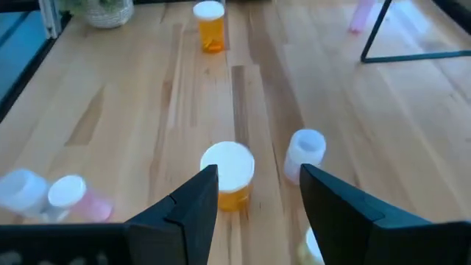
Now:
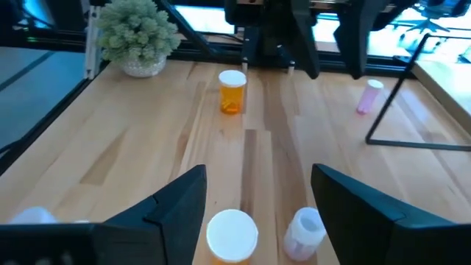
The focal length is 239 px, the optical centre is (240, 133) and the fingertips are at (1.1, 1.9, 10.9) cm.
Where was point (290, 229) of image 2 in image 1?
[288, 155]
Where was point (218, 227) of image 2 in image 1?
[214, 159]
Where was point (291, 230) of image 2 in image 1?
[289, 155]
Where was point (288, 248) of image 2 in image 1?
[288, 174]
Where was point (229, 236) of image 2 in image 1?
[225, 167]
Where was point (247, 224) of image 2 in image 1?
[243, 154]
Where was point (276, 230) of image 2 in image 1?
[275, 159]
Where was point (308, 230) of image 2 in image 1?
[307, 151]
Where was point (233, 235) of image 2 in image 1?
[229, 165]
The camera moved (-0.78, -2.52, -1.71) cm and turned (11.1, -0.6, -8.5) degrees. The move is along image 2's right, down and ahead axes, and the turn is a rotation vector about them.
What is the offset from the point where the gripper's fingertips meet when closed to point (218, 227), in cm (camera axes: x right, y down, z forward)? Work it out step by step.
Same point in image 1: (214, 159)
Lens distortion: small
Corrected for the turn = (214, 159) rotated by (-11.1, 0.6, 8.5) degrees = (208, 203)
Shift in y = 203 - 227 = -24 px
Pixels from centre = 203 - 133 = 70 px
Depth = (focal length * move down - pixels from centre * move ahead) / shift = (239 * (-2.52) - 70 * (-1.71)) / (-24) = (-602.28 - (-119.7)) / (-24) = -482.58 / (-24) = 20.1 cm
Right of the camera = (x - centre x) * depth / focal length = (218 - 240) * 20.1 / 239 = -1.9 cm
Down from the camera = (y - centre y) * depth / focal length = (227 - 133) * 20.1 / 239 = 7.9 cm
Offset = (right, down, depth) - fingertips = (-1.9, 7.9, 20.1) - (1.1, 1.9, 10.9) = (-3.0, 6.0, 9.2) cm
Between the fingers? no
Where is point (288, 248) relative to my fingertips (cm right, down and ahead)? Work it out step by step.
Same point in image 1: (288, 174)
Lens distortion: small
Corrected for the turn = (288, 174) rotated by (-11.1, 0.6, 8.5) degrees = (283, 231)
Shift in y = 231 - 248 = -17 px
Pixels from centre = 231 - 133 = 98 px
Depth = (focal length * move down - pixels from centre * move ahead) / shift = (239 * (-2.52) - 98 * (-1.71)) / (-17) = (-602.28 - (-167.58)) / (-17) = -434.7 / (-17) = 25.6 cm
Right of the camera = (x - centre x) * depth / focal length = (288 - 240) * 25.6 / 239 = 5.1 cm
Down from the camera = (y - centre y) * depth / focal length = (248 - 133) * 25.6 / 239 = 12.3 cm
Offset = (right, down, depth) - fingertips = (5.1, 12.3, 25.6) - (1.1, 1.9, 10.9) = (4.0, 10.4, 14.7) cm
Between the fingers? no
